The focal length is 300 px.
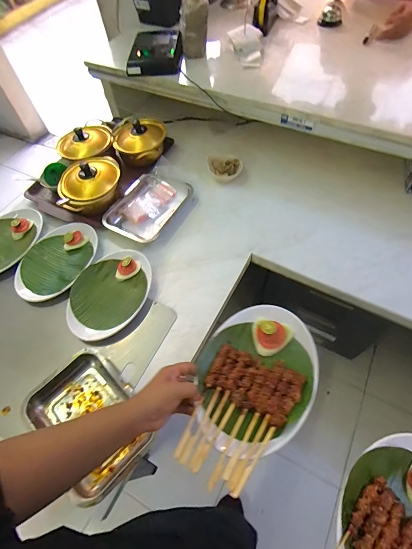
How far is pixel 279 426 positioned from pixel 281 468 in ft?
3.162

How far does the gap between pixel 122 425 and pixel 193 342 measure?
0.305 m

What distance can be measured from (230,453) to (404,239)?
69.7 centimetres

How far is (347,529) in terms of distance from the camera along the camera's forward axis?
1.208 feet

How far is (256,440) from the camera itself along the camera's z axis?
43.3 cm

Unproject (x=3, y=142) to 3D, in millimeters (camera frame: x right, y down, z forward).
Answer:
(-1517, -993, 2234)

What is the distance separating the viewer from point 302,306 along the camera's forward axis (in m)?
1.014

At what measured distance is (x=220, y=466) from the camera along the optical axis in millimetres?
418

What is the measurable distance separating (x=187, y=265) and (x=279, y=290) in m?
0.366

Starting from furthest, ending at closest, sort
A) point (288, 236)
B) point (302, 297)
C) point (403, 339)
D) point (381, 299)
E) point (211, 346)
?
point (403, 339), point (302, 297), point (288, 236), point (381, 299), point (211, 346)

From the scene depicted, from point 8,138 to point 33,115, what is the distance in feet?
0.921

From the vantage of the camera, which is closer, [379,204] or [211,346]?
[211,346]

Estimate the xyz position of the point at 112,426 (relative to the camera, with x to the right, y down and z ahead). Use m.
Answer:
(-0.128, 0.207, 0.407)

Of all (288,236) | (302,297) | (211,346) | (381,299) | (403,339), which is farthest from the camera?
(403,339)

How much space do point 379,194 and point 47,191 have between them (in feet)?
3.415

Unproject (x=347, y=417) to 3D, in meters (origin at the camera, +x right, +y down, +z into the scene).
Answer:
(0.585, 0.591, 1.231)

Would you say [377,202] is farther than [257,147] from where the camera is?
No

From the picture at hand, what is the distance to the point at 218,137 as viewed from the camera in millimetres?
1115

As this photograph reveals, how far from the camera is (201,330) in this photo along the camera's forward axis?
713 mm

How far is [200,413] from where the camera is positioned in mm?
466

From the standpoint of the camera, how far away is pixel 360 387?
126.5 cm

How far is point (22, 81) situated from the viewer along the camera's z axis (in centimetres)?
207.0

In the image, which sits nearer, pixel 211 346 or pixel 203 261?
pixel 211 346
